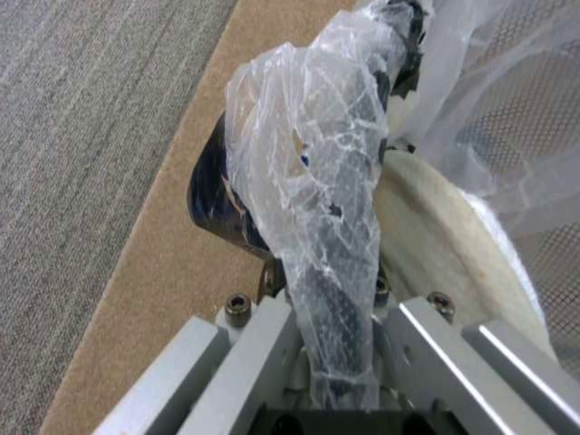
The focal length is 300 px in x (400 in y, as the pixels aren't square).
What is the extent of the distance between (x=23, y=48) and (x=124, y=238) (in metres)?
0.339

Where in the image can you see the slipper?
(446, 241)

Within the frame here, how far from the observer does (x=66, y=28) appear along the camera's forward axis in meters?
0.547

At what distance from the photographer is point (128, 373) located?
38.9cm

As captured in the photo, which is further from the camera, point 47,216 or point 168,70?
point 168,70

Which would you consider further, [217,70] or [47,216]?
[217,70]

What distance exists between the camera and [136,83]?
531 millimetres

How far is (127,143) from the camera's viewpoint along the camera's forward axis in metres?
0.492

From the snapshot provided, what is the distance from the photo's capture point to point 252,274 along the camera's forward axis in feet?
1.482

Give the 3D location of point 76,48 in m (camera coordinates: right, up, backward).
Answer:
(-0.386, 0.236, -0.537)

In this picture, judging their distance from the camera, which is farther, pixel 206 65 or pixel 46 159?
pixel 206 65

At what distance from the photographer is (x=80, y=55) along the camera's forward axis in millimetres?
533

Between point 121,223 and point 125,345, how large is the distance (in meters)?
0.138

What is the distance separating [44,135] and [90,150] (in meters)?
0.075

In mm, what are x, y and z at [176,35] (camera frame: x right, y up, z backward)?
(-219, 271, -577)

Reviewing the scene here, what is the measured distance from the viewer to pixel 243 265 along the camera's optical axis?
17.90 inches

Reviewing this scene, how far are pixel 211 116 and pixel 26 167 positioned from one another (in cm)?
28.9

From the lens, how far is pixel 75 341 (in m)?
0.395
